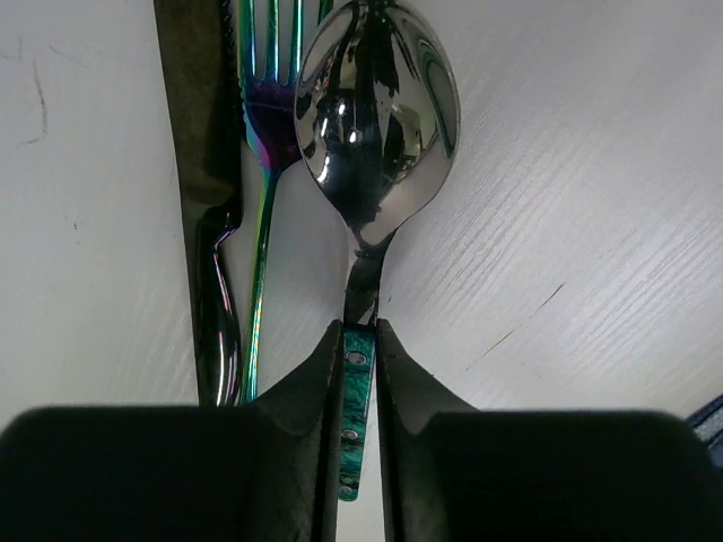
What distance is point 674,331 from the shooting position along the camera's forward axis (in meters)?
0.155

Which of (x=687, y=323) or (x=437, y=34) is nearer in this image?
(x=437, y=34)

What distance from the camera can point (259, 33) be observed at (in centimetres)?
10.8

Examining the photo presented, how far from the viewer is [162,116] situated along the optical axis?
4.86 inches

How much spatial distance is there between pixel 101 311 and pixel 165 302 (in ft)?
0.091

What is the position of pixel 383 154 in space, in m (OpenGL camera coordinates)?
(0.004, 0.028, -0.102)

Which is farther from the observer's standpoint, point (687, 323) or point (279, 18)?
point (687, 323)

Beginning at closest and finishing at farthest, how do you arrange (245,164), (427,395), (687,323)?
(427,395), (245,164), (687,323)

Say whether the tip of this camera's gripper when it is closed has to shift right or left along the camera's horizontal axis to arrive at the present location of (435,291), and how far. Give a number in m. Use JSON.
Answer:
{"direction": "right", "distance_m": 0.026}

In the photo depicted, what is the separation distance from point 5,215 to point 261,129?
9.6 cm

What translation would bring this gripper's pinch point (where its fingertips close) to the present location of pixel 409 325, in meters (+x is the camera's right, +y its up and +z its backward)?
(0.018, -0.001, -0.012)

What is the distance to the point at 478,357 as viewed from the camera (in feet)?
0.551

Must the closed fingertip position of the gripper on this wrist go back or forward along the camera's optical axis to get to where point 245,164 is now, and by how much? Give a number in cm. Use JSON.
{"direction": "back", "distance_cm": 2.0}

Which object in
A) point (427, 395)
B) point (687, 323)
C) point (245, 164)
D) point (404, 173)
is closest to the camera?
point (427, 395)

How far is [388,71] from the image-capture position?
0.310 ft

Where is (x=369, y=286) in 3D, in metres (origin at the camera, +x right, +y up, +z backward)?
(0.001, -0.003, -0.129)

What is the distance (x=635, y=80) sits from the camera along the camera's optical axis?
4.38 inches

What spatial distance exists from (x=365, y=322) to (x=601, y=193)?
0.079 m

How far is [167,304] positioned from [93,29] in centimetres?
8.9

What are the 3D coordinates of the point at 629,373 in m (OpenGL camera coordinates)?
(0.101, -0.038, -0.167)

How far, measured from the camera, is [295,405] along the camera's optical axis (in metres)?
0.078

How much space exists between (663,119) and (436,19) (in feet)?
0.216

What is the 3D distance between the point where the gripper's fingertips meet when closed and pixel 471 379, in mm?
56

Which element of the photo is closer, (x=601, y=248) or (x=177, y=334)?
(x=601, y=248)

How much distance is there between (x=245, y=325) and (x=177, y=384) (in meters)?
0.050

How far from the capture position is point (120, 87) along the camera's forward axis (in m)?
0.120

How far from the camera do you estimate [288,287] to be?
155mm
